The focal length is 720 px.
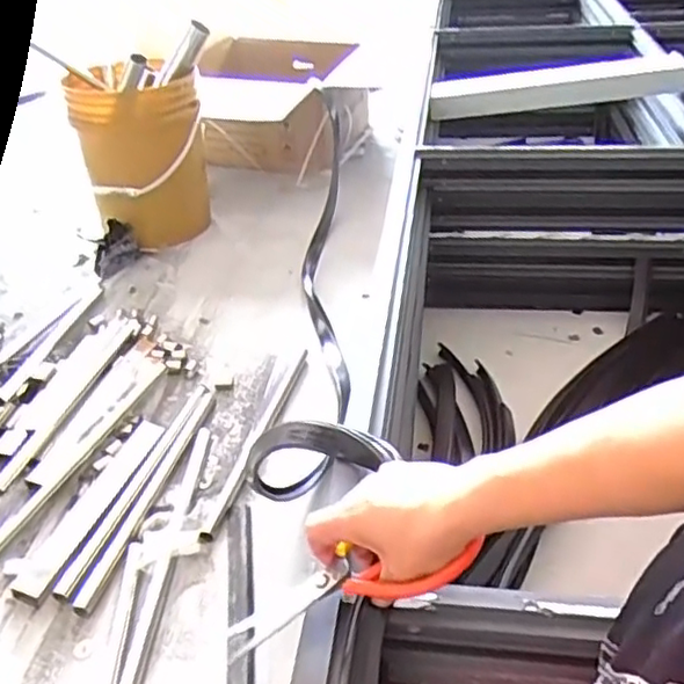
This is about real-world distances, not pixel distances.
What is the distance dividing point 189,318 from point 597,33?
4.668 ft

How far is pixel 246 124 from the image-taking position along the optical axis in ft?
6.347

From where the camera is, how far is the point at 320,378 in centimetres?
125.0

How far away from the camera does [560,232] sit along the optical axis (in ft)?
4.509

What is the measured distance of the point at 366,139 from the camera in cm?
223.0

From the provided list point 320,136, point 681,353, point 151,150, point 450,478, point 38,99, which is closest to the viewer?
point 450,478

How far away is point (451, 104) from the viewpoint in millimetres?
1625

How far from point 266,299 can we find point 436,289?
0.361 metres

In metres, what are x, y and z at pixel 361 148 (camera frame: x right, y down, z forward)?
(0.058, -0.587, 2.189)

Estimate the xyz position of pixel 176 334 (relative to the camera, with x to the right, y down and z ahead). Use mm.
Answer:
(-323, -15, 1407)

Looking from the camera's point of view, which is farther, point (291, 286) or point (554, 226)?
point (291, 286)

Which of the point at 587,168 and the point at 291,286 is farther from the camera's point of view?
the point at 291,286

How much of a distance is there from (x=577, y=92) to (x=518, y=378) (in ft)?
2.321

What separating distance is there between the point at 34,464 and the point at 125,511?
0.612ft

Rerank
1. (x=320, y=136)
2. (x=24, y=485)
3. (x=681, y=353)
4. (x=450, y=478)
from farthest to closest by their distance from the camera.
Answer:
(x=320, y=136)
(x=681, y=353)
(x=24, y=485)
(x=450, y=478)

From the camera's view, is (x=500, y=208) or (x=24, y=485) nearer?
(x=24, y=485)

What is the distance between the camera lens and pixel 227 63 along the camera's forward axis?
7.795ft

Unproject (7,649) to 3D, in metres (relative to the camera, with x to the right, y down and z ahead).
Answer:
(-0.403, 0.370, 0.867)

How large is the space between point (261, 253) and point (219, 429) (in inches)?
26.19

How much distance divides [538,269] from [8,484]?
39.15 inches

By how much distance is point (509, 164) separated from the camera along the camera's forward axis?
51.65 inches

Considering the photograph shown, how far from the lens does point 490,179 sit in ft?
4.375

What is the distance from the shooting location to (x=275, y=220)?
6.242 feet
